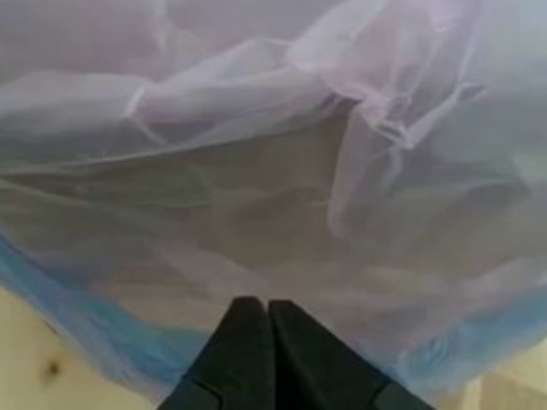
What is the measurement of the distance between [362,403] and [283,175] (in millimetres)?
52

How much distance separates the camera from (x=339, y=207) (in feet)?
0.378

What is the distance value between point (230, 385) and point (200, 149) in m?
0.049

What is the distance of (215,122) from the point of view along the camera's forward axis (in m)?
0.108

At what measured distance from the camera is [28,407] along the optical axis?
10.54 inches

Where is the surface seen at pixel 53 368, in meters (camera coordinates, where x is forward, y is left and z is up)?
(0.279, 0.102, -0.075)

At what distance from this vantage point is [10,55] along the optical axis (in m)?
0.109

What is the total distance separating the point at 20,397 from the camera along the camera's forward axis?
0.881ft

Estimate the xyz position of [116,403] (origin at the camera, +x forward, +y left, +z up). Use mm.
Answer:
(282, 73, -92)

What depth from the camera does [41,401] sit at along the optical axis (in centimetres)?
27.1

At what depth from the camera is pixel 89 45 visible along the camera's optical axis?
0.362 feet

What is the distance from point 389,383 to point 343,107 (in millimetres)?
53

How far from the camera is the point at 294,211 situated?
0.115m

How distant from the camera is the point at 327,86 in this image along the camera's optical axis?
0.361ft

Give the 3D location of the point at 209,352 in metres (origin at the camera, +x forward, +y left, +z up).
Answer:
(0.081, 0.009, -0.019)
